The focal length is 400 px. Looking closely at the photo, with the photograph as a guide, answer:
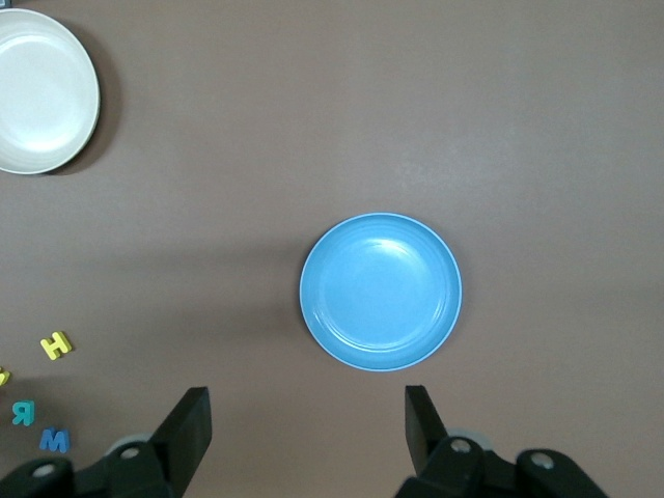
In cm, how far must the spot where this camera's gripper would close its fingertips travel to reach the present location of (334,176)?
37.4

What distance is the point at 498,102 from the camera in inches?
19.06

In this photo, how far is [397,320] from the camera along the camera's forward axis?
0.51m

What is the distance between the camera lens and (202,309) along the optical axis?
532mm

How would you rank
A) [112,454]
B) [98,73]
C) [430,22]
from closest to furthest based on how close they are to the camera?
[112,454], [430,22], [98,73]

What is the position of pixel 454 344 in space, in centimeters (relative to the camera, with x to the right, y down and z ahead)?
(15.5, 12.1, 51.5)

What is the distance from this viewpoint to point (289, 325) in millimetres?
526

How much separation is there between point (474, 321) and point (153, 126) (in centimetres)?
48.2

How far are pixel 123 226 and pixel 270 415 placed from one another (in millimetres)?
319

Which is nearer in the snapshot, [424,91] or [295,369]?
[424,91]

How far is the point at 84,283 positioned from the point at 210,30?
371mm

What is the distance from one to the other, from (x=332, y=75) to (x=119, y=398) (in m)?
0.52

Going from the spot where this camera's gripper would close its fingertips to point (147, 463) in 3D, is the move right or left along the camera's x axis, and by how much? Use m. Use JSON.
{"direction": "left", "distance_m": 0.037}

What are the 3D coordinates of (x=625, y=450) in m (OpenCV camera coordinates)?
(0.376, 0.259, 0.515)

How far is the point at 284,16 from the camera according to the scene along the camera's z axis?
0.49 meters

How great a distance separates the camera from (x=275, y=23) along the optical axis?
0.49 m

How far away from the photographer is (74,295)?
542 mm

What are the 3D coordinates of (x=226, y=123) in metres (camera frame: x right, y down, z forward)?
(-0.136, -0.161, 0.507)

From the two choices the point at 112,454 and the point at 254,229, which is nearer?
the point at 112,454

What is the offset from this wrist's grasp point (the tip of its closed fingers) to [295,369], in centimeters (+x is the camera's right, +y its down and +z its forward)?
(-4.1, 9.8, 36.8)

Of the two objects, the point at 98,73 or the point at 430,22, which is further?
the point at 98,73

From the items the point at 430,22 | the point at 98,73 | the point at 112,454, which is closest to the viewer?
the point at 112,454

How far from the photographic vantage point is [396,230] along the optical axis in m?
0.49

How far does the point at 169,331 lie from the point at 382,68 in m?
0.44

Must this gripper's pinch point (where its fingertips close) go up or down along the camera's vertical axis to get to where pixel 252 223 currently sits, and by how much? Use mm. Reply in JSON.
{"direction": "up", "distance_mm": 95}

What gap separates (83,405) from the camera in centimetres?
55.8

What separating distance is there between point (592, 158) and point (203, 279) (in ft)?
1.68
